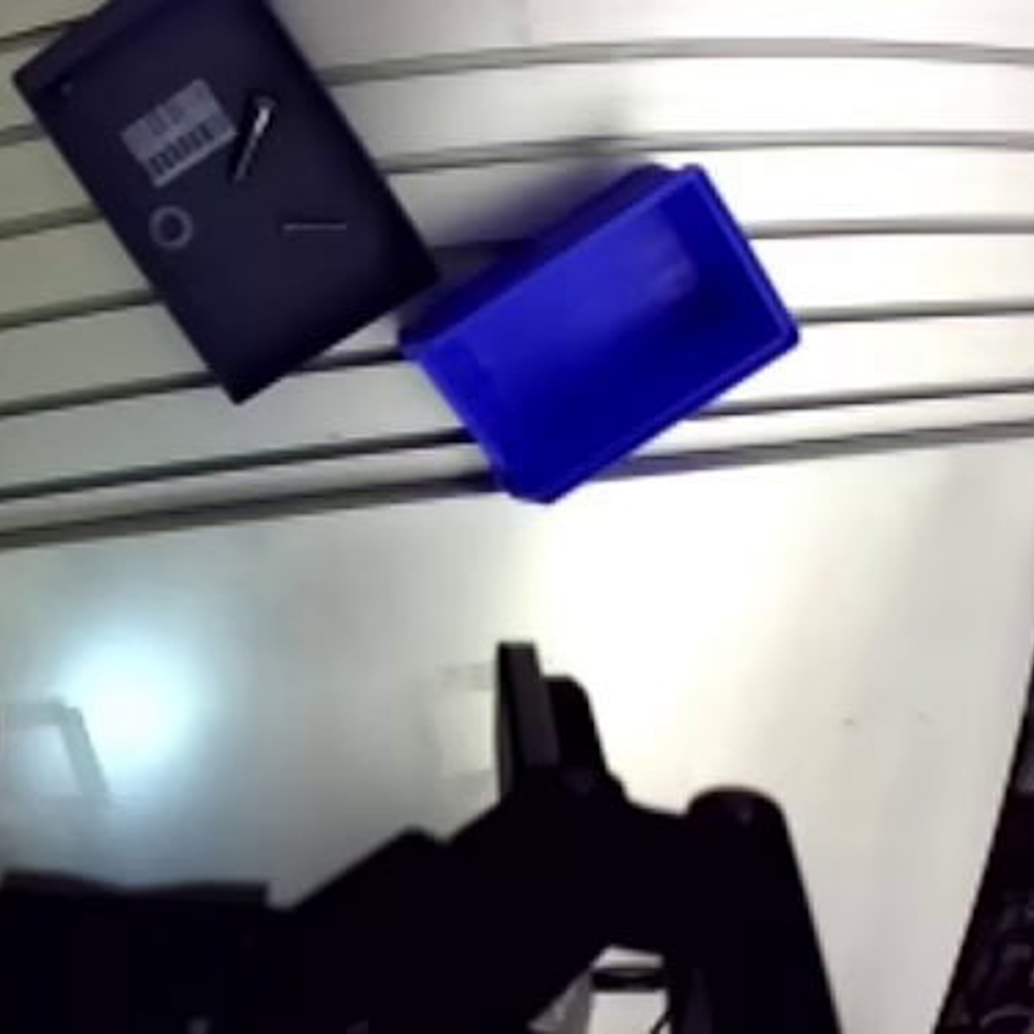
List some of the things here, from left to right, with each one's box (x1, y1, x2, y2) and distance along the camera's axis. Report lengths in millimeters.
1. black tray: [16, 0, 437, 402], 497 mm
2. metal ring: [148, 206, 195, 250], 513 mm
3. blue plastic bin: [404, 165, 798, 503], 545 mm

